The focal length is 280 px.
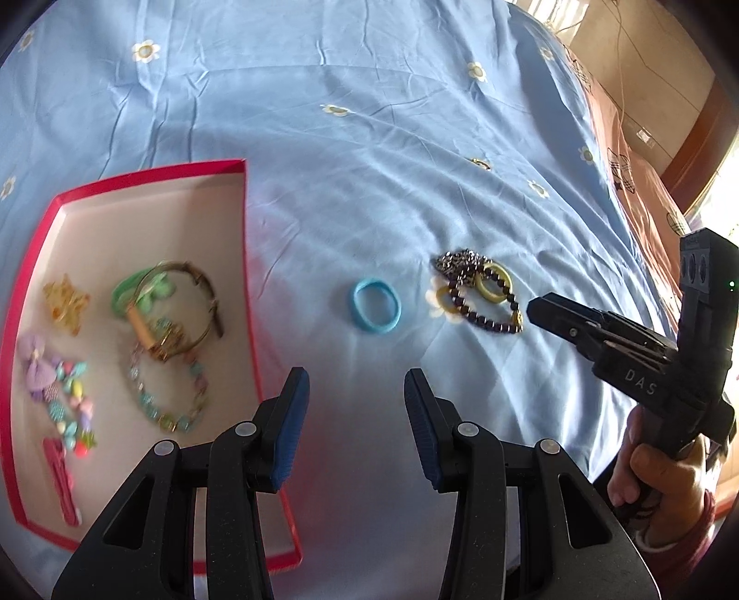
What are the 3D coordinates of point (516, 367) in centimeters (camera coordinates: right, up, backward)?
(12.1, -4.8, -18.7)

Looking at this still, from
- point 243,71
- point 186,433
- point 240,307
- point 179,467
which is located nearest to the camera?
point 179,467

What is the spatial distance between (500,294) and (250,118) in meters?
0.35

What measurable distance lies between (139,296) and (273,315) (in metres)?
0.09

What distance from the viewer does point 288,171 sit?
256mm

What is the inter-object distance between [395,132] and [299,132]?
4.87 inches

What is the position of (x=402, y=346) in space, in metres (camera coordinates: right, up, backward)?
(0.030, -0.028, -0.183)

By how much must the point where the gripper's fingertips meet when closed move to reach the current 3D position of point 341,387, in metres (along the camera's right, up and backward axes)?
(-0.008, -0.014, -0.029)

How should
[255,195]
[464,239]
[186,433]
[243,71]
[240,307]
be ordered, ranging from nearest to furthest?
[186,433], [240,307], [255,195], [464,239], [243,71]

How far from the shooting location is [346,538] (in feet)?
0.37

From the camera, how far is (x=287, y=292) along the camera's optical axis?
7.42 inches

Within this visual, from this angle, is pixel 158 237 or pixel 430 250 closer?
pixel 158 237

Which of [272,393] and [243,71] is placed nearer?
[272,393]

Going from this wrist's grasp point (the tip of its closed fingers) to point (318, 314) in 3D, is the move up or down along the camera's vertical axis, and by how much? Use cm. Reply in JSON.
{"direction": "up", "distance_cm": 2.8}

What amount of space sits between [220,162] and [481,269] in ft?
0.81

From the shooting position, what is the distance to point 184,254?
183mm

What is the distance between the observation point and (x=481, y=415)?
0.16 meters

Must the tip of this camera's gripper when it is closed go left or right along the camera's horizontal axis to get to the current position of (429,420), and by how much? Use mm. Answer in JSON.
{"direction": "right", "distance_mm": 24}

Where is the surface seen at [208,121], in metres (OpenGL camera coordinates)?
(-0.188, 0.232, -0.271)

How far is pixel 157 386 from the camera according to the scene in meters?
0.14

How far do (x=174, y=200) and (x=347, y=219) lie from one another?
0.16 metres

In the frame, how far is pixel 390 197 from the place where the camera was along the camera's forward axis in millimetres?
262

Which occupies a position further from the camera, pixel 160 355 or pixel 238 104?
pixel 238 104

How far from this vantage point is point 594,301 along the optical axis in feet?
0.82

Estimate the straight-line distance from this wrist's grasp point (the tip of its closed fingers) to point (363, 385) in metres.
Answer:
0.04

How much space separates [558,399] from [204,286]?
0.27 m

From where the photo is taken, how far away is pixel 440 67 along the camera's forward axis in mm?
383
